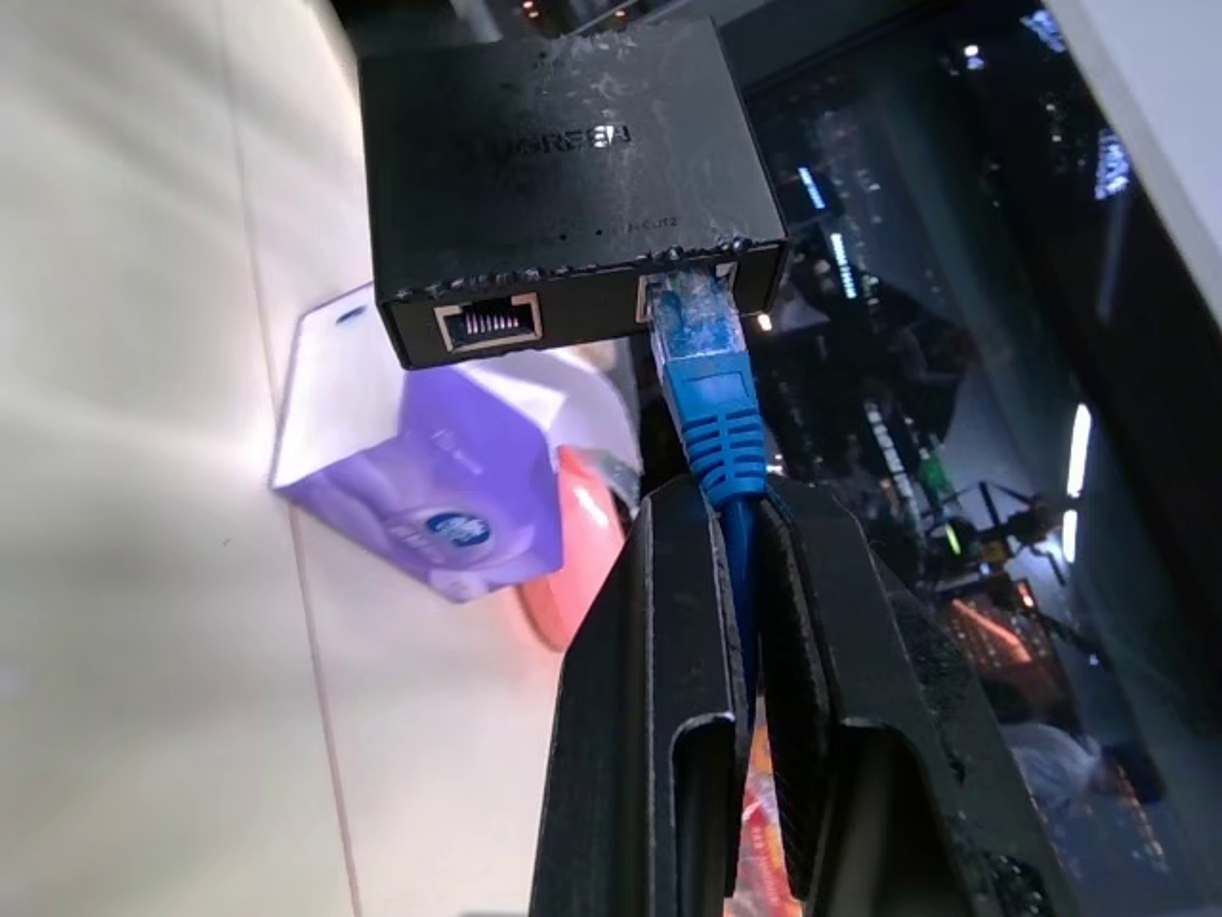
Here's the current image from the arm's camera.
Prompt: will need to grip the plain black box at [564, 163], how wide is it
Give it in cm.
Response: roughly 6.0 cm

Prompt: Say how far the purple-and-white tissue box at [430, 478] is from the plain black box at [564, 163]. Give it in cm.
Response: ~20.7 cm

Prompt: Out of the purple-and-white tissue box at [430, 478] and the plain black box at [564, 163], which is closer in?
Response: The closer one is the plain black box.

